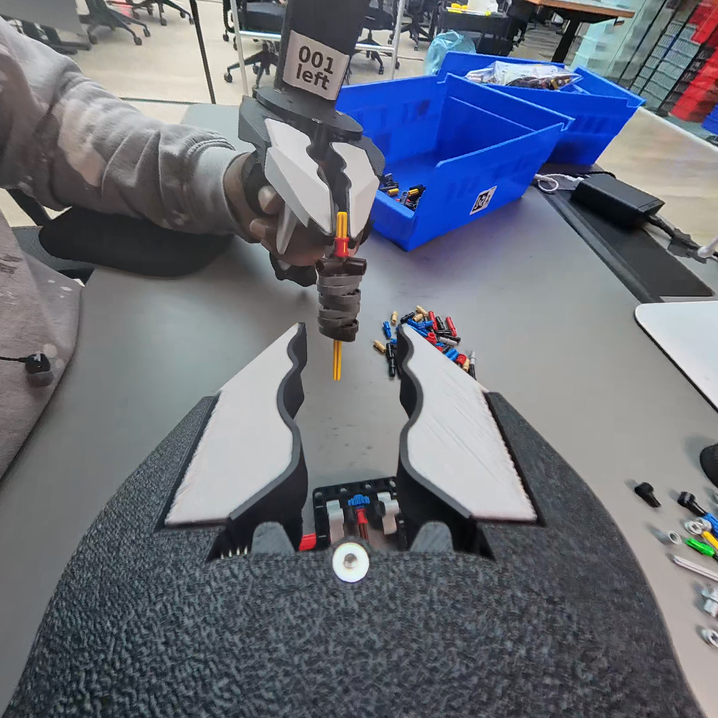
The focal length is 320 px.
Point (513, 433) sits 8.1 cm from the camera.
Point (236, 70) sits 293.7 cm from the camera.
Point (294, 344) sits 11.9 cm from the camera.
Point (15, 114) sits 26.1 cm from the camera.
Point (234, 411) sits 8.6 cm from the camera.
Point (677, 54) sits 356.5 cm from the camera.
